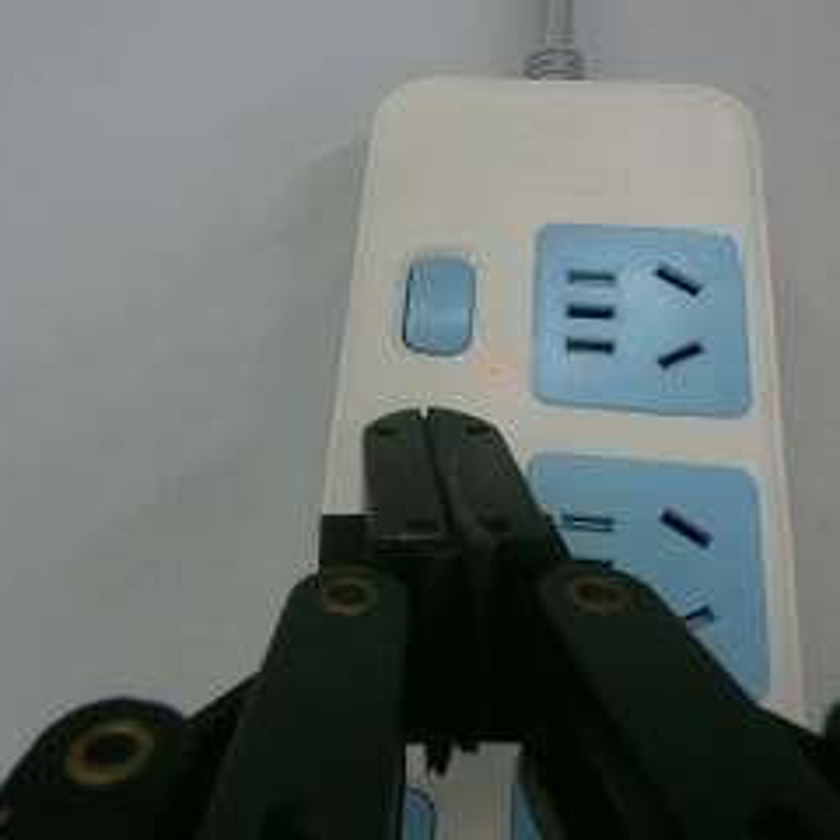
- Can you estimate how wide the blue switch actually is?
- I'd say 11 mm.
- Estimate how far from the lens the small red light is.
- It's roughly 124 mm from the lens.
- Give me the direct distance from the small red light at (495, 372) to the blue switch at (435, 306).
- That's roughly 16 mm.
